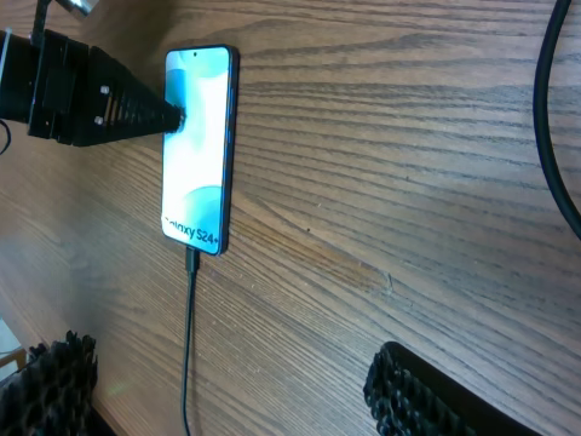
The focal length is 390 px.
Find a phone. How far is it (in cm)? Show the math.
Location: (202, 67)
Edge pixels: (194, 246), (203, 48)
Size in the image = sqrt((203 - 194)^2 + (246 - 48)^2) = 198 px
Physical size ≈ 15.5 cm
Distance from the camera = focal length * physical size / size in the image = 390 * 15.5 / 198 = 30.5 cm
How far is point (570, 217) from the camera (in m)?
0.169
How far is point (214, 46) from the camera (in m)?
0.284
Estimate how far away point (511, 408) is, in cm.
20.0
